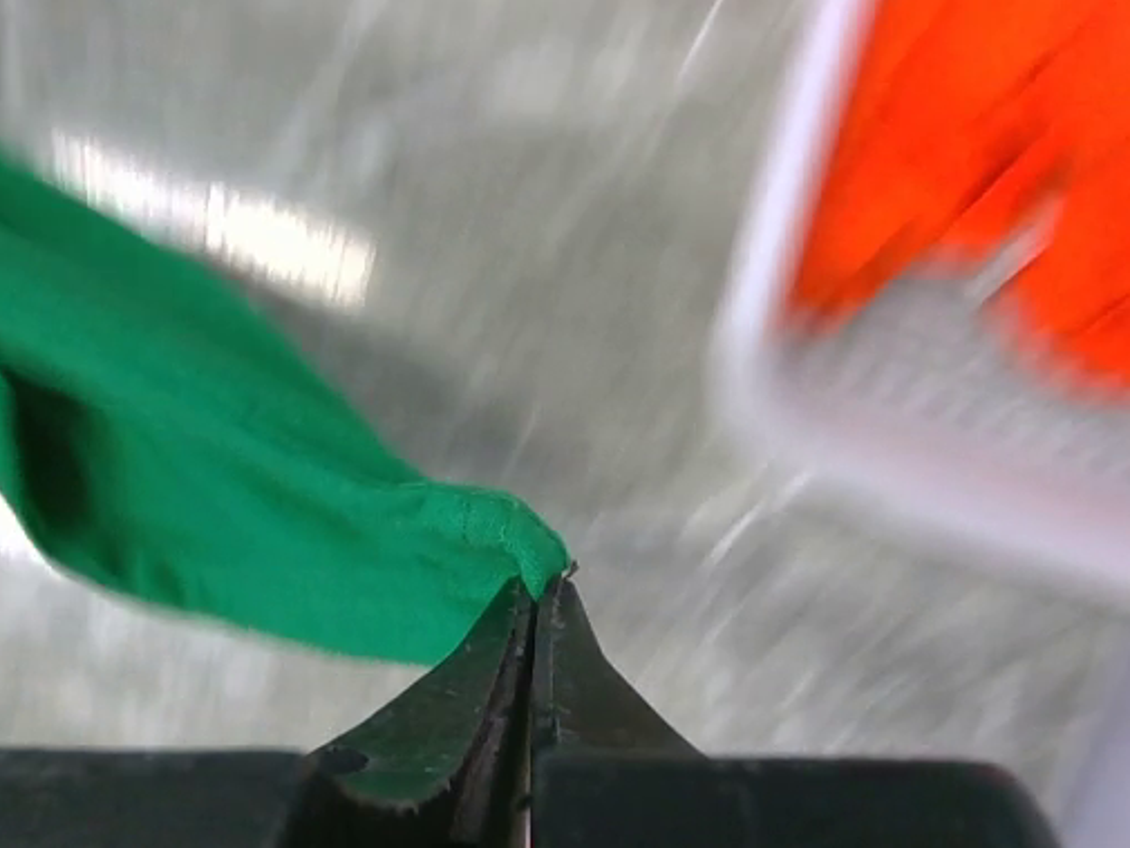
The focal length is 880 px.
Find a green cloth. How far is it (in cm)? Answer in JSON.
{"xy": [117, 462], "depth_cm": 31.9}
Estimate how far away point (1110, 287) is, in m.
0.344
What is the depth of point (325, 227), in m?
0.355
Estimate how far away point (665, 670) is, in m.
0.381
